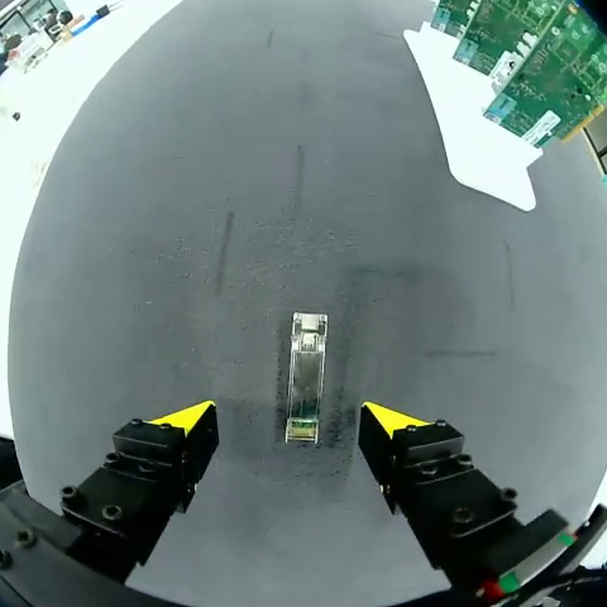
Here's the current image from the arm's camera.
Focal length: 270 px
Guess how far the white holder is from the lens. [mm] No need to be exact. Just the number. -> 133
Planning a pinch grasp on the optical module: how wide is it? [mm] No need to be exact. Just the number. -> 15
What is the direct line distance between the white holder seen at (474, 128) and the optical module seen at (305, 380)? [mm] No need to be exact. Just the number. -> 215
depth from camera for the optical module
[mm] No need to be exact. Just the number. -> 113
